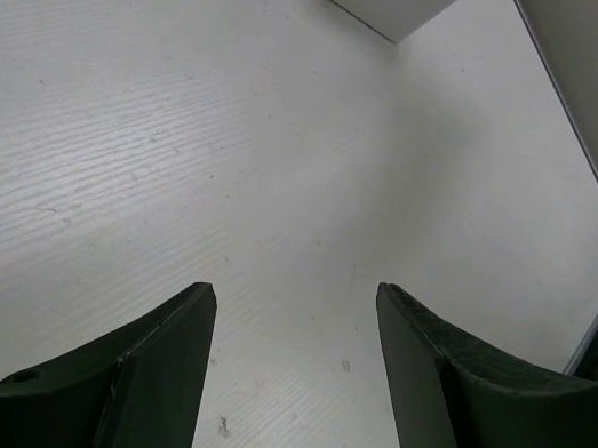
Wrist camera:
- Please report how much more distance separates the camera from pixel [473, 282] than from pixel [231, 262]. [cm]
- approximately 11.7 cm
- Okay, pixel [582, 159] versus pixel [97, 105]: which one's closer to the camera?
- pixel [97, 105]
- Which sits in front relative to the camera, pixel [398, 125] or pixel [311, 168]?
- pixel [311, 168]
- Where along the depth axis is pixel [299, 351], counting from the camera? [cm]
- approximately 27.4 cm
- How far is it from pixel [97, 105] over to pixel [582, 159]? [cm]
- approximately 56.5 cm
